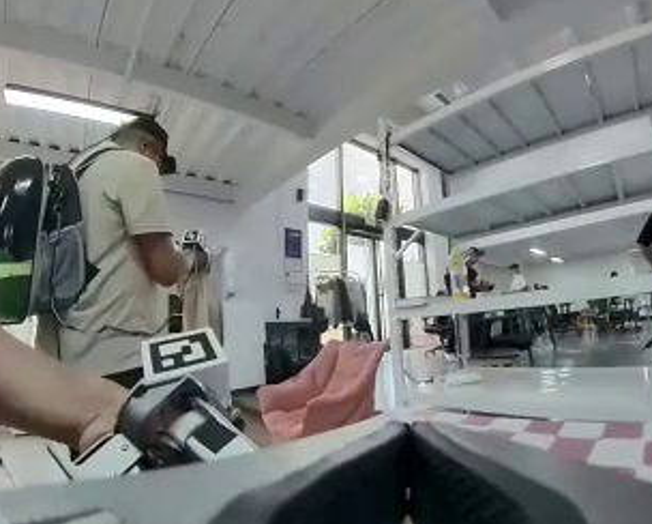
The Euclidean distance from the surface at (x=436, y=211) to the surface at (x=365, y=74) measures 1.8 meters.
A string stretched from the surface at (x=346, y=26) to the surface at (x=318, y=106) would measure 1.0 meters.
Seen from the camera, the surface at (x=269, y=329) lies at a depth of 4.6 meters.
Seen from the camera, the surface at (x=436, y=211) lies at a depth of 1.3 meters.
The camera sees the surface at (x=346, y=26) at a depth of 2.1 meters.
